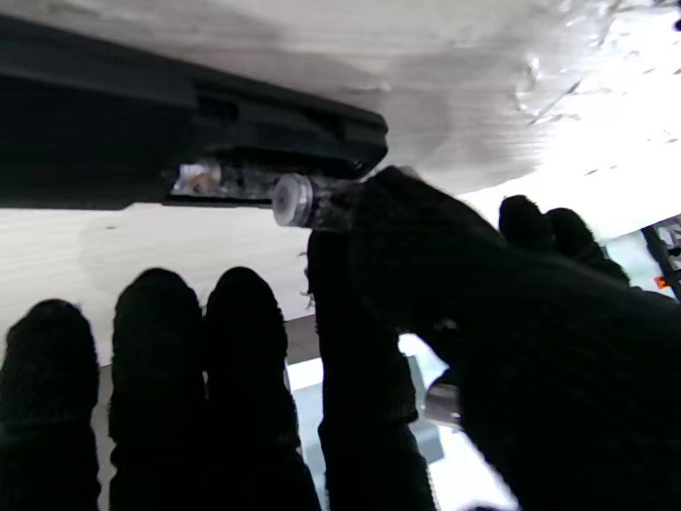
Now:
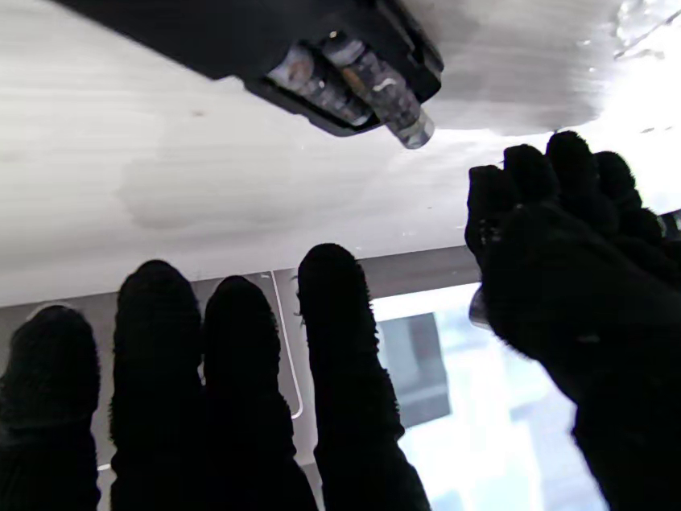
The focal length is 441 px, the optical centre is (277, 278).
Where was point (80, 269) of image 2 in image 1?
hidden
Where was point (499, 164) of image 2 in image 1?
hidden
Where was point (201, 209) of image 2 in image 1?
hidden
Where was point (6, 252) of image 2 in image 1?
out of view
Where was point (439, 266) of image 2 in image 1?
hidden
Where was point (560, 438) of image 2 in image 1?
hidden
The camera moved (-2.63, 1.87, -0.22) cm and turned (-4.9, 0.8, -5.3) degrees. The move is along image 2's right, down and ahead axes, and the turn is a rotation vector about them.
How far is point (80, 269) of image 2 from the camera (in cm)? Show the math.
Same point in image 1: hidden, so can't triangulate
Depth by eye: about 29.5 cm
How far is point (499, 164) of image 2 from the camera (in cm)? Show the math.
Same point in image 1: hidden, so can't triangulate
Depth by eye: about 25.1 cm
